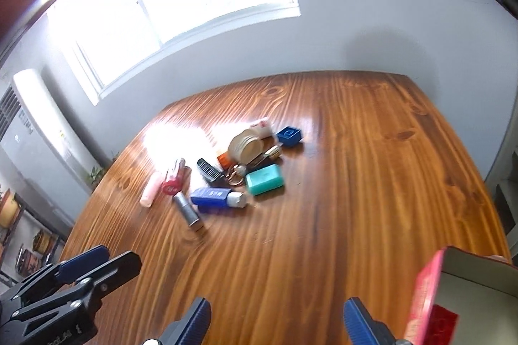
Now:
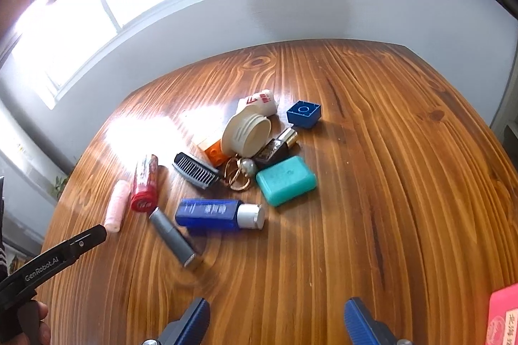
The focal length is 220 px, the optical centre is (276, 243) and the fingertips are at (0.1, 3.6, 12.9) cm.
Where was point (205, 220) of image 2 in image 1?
[208, 199]
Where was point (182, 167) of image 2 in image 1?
[201, 168]
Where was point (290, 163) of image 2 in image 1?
[268, 168]
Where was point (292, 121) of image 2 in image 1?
[281, 141]
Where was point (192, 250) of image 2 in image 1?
[197, 218]
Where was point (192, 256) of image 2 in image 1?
[195, 220]
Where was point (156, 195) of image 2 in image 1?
[181, 184]
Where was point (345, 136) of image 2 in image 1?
[316, 152]
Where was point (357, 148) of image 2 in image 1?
[322, 161]
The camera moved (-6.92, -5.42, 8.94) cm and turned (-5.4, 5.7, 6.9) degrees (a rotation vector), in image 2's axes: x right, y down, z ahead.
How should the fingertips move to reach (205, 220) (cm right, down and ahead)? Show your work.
In image 1: (208, 199)
Lens distortion: small
With the camera's turn undone = (208, 199) rotated by (5.4, -5.7, -6.9) degrees = (175, 185)
Shift in y = 185 - 220 = -35 px
Pixels from centre = 185 - 243 = -58 px
Depth = (focal length · move down - pixels from centre · move ahead) / shift = (220 · (-5.42) - (-58) · 8.94) / (-35) = (-1192.4 - (-518.52)) / (-35) = -673.88 / (-35) = 19.3 cm
Right of the camera ≈ -6.5 cm
Down from the camera ≈ -2.1 cm
Offset = (right, down, depth) - fingertips = (-6.5, -2.1, 19.3) - (0.1, 3.6, 12.9) = (-6.6, -5.7, 6.4) cm
Is that point where the fingertips would close? no
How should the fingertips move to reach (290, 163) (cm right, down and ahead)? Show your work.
In image 1: (268, 168)
Lens distortion: small
With the camera's turn undone = (268, 168) rotated by (5.4, -5.7, -6.9) degrees = (235, 146)
Shift in x = 235 - 290 = -55 px
Pixels from centre = 235 - 276 = -41 px
Depth = (focal length · move right - pixels from centre · move ahead) / shift = (220 · (-6.92) - (-41) · 8.94) / (-55) = (-1522.4 - (-366.54)) / (-55) = -1155.86 / (-55) = 21.0 cm
Right of the camera ≈ 1.4 cm
Down from the camera ≈ -8.0 cm
Offset = (right, down, depth) - fingertips = (1.4, -8.0, 21.0) - (0.1, 3.6, 12.9) = (1.3, -11.6, 8.1) cm
Is that point where the fingertips would close? no
